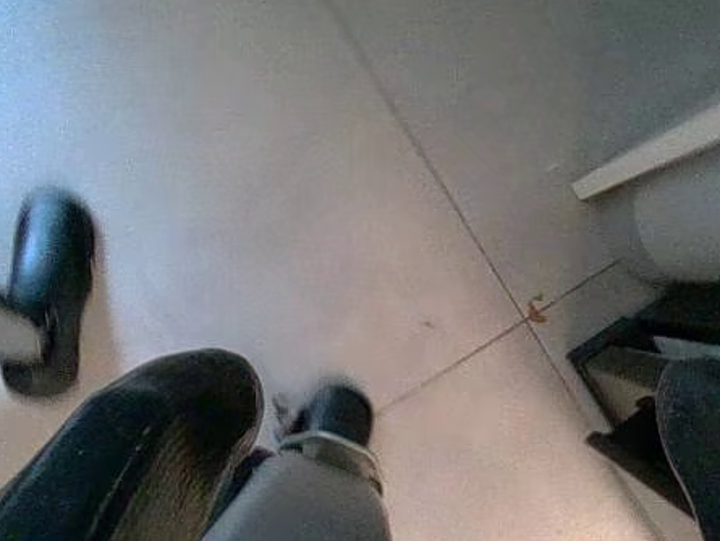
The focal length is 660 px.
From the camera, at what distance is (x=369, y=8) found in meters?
0.599

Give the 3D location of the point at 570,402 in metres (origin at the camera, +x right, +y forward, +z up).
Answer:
(0.203, 0.614, -0.127)

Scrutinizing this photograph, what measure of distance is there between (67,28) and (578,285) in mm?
519

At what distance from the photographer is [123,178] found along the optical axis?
2.016 feet

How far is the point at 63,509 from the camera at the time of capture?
6.0 cm

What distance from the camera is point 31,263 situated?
0.594 metres

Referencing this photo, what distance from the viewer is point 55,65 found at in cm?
60.9

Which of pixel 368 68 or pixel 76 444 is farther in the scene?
pixel 368 68

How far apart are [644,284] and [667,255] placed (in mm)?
75

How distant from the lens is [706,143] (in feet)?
1.247

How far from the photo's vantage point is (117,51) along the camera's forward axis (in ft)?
1.990

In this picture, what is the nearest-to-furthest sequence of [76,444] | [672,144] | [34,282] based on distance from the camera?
[76,444]
[672,144]
[34,282]

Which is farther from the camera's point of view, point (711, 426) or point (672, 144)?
point (672, 144)

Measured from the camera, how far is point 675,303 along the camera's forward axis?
548mm

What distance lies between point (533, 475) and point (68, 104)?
0.553m

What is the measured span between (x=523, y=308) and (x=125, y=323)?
37.4 centimetres

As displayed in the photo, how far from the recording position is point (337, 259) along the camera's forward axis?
0.615m

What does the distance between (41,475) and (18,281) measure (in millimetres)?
591

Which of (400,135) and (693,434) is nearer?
(693,434)

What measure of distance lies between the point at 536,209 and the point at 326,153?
0.662 ft

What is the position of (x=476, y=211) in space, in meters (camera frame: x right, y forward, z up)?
(0.109, 0.609, 0.054)

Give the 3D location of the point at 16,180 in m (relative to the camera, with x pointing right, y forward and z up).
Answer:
(-0.310, 0.616, 0.081)

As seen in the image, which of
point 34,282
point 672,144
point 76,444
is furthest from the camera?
point 34,282
